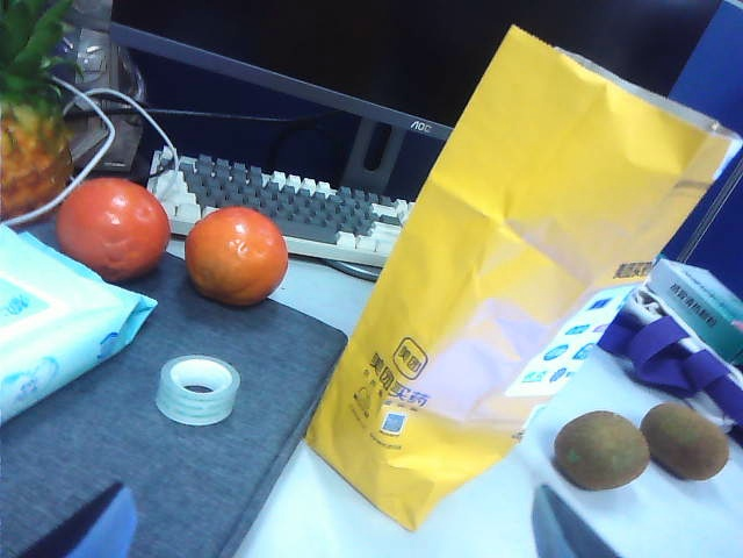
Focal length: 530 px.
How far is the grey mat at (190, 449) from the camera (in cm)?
31.1
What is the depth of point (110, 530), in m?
0.09
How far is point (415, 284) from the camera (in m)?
0.28
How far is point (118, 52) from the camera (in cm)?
51.6
